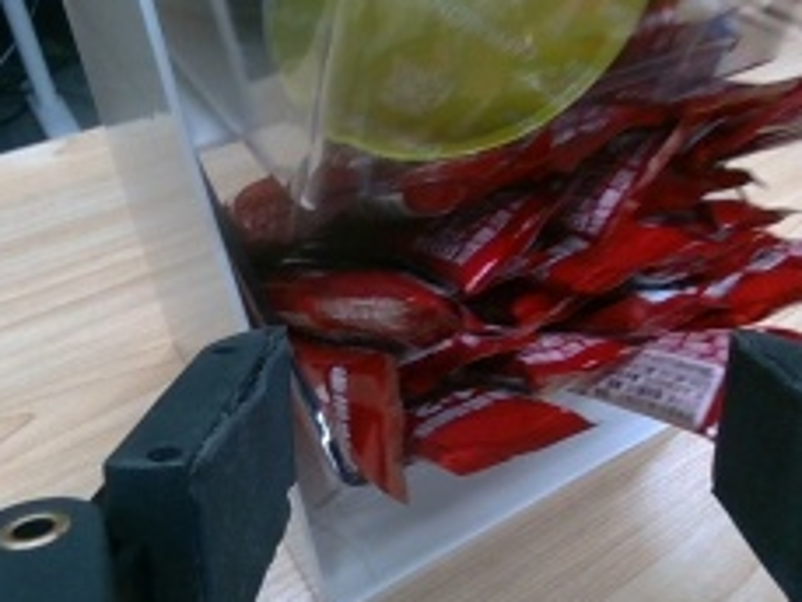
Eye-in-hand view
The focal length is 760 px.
(1) What's the physical length of the red packet at x=485, y=425?
Solution: I make the red packet at x=485, y=425 about 26 mm.
(2) How far away does the red packet at x=485, y=425 sit from the point where this was shot?
Solution: Its depth is about 134 mm.
